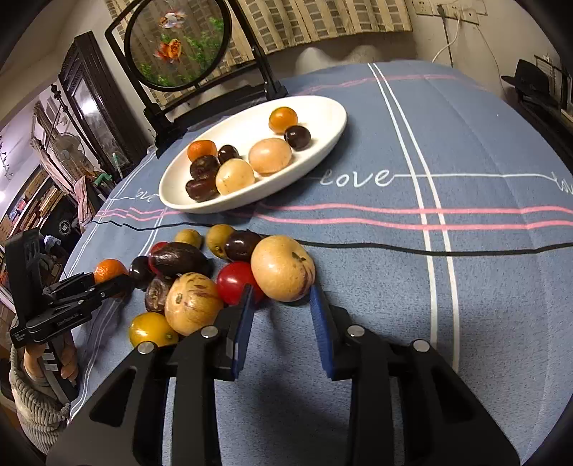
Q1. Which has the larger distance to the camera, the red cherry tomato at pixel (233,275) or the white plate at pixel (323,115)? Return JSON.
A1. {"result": "white plate"}

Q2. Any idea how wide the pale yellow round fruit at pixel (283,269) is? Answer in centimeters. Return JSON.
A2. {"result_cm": 3.3}

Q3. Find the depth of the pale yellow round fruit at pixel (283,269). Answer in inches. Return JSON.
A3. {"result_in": 4.5}

